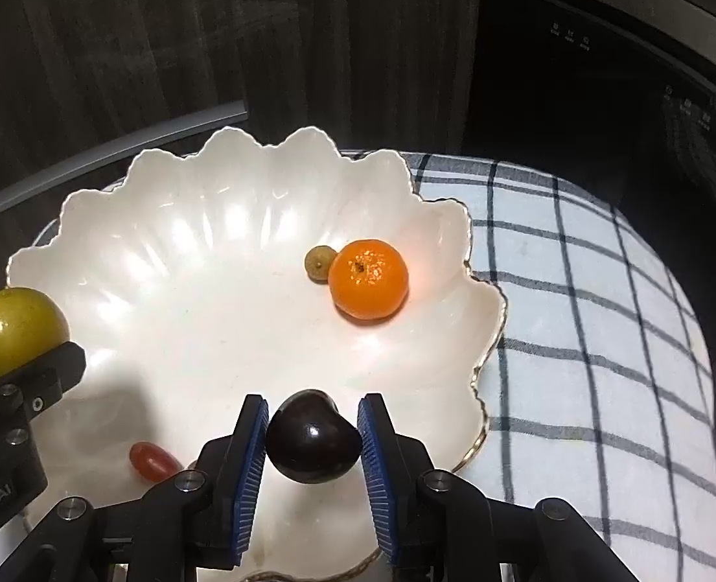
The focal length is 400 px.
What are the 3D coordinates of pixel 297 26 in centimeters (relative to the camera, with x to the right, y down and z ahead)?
(-7.8, -39.6, 49.7)

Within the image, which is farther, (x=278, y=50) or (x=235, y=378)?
(x=278, y=50)

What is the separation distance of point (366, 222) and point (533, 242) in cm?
13.6

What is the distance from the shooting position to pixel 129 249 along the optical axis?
0.818ft

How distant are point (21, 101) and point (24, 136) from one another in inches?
2.38

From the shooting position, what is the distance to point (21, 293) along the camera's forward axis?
0.393 feet

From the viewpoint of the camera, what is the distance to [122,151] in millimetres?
518

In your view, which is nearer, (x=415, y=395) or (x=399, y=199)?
(x=415, y=395)

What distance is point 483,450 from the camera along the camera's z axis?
19.6 cm

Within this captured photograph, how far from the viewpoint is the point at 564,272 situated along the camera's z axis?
27.2cm

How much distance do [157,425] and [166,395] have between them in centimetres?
2.0

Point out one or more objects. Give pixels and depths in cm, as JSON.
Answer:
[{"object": "red cherry tomato", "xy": [151, 461], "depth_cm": 16.5}, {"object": "checked cloth", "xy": [585, 319], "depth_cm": 24.5}, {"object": "dark plum", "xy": [311, 445], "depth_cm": 9.5}]

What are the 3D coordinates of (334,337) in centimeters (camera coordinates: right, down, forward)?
(-1.4, 2.8, 23.4)

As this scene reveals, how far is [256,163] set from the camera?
0.270 m

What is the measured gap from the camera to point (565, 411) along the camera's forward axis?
0.207m

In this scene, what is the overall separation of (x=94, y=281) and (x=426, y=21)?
0.636m

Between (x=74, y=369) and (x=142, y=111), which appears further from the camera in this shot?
(x=142, y=111)

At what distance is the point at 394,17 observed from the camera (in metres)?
0.538
